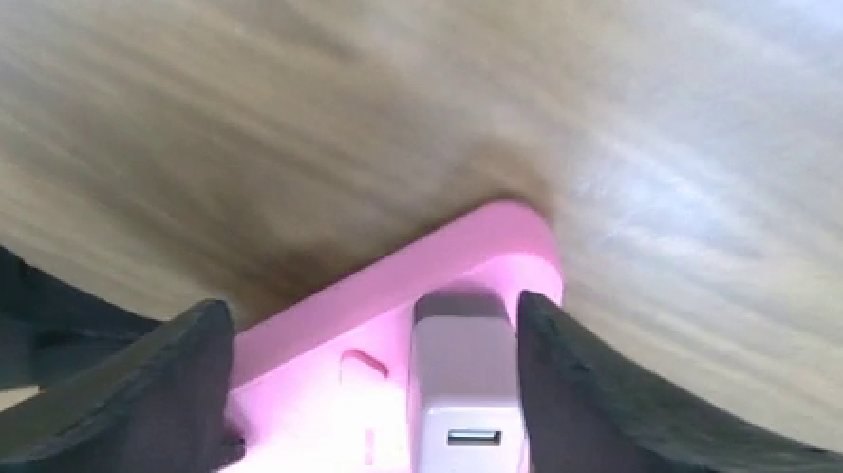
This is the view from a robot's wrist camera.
<question>Give me the range from the camera to the plug at (x=464, y=401).
A. 9.1 cm
B. 16.7 cm
C. 4.9 cm</question>
<answer>B</answer>
<question>Give the lateral move that would center the gripper on the plug at (x=464, y=401).</question>
<answer>2.0 cm right</answer>
